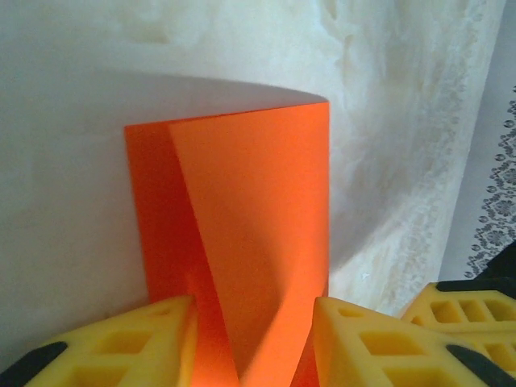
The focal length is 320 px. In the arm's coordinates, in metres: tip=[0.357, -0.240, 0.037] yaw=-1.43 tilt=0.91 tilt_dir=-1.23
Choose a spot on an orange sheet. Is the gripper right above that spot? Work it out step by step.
Orange sheet: pixel (230, 187)
Where the gripper would land: (228, 298)
Gap right in the image ≈ 0.004 m
Gap up in the image ≈ 0.035 m
Image right, in the arm's axes = (cos(yaw), sin(yaw)) = (cos(-1.43), sin(-1.43)) = (0.140, -0.990)
Image up, in the arm's axes = (-sin(yaw), cos(yaw)) = (0.990, 0.140)
Move = gap right × image right + gap up × image up = 0.004 × (0.140, -0.990) + 0.035 × (0.990, 0.140) = (0.035, 0.001) m
Target = tip + move = (0.357, -0.240) + (0.035, 0.001) = (0.392, -0.239) m
Distance to move = √(0.035² + 0.001²) = 0.035 m
Lined up (within 0.02 m)? 0.035 ≥ 0.02, so no
